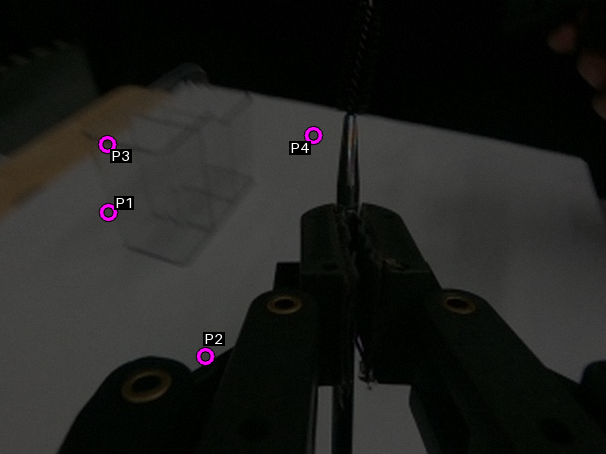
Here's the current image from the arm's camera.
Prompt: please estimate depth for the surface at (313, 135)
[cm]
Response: roughly 47.2 centimeters

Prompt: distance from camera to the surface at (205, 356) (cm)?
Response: roughly 26.3 centimeters

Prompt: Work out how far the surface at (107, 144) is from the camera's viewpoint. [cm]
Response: roughly 25.9 centimeters

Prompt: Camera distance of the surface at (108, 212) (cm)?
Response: roughly 36.0 centimeters

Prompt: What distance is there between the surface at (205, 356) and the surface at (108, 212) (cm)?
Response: roughly 17.3 centimeters

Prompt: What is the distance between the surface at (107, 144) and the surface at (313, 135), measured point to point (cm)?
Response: roughly 25.7 centimeters

